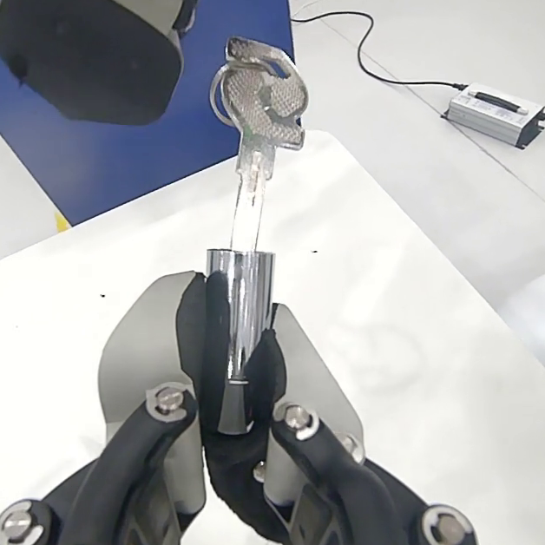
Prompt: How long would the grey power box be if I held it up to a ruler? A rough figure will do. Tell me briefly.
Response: About 0.3 m, I think.

